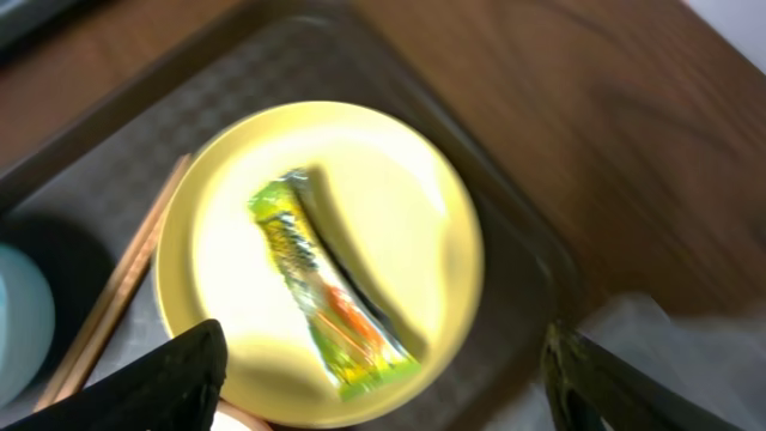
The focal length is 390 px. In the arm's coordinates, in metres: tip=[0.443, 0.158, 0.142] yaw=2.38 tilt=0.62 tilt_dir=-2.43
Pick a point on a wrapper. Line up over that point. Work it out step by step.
Wrapper: at (368, 360)
Spot straight below the gripper: (364, 317)
Error right in the image: about 0.003 m
Error up in the image: about -0.025 m
Image right, in the arm's axes = (cos(yaw), sin(yaw)) = (cos(2.38), sin(2.38)) = (-0.724, 0.690)
Image up, in the arm's axes = (-sin(yaw), cos(yaw)) = (-0.690, -0.724)
Move = error right * image right + error up * image up = 0.003 * (-0.724, 0.690) + (-0.025) * (-0.690, -0.724) = (0.015, 0.020) m
Goal = tip + move = (0.443, 0.158) + (0.015, 0.020) = (0.458, 0.178) m
Length of the move = sqrt(0.015^2 + 0.020^2) = 0.025 m
Already lined up (within 0.02 m)? 0.025 >= 0.02, so no
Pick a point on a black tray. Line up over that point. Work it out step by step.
Black tray: at (291, 49)
Spot straight below the gripper: (364, 317)
Error right in the image: about -0.051 m
Error up in the image: about 0.172 m
Image right, in the arm's axes = (cos(yaw), sin(yaw)) = (cos(2.38), sin(2.38)) = (-0.724, 0.690)
Image up, in the arm's axes = (-sin(yaw), cos(yaw)) = (-0.690, -0.724)
Move = error right * image right + error up * image up = -0.051 * (-0.724, 0.690) + 0.172 * (-0.690, -0.724) = (-0.082, -0.160) m
Goal = tip + move = (0.443, 0.158) + (-0.082, -0.160) = (0.361, -0.002) m
Length of the move = sqrt((-0.082)^2 + (-0.160)^2) = 0.180 m
Already lined up (within 0.02 m)? 0.180 >= 0.02, so no
